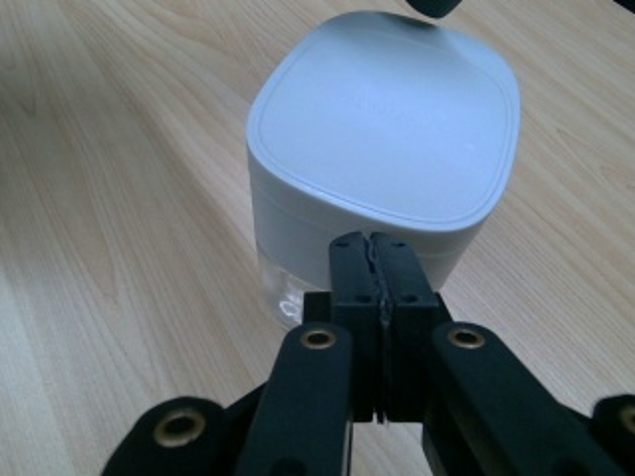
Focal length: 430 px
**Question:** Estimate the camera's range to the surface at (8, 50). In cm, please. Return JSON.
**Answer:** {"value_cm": 29.9}

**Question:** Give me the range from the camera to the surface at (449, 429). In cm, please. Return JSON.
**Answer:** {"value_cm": 6.7}

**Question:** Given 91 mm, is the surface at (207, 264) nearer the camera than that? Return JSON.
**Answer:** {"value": false}

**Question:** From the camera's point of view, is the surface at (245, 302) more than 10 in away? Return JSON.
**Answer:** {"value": false}

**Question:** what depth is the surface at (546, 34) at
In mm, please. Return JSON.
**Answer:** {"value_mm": 355}

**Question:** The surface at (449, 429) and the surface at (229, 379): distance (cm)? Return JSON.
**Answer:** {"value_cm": 14.5}

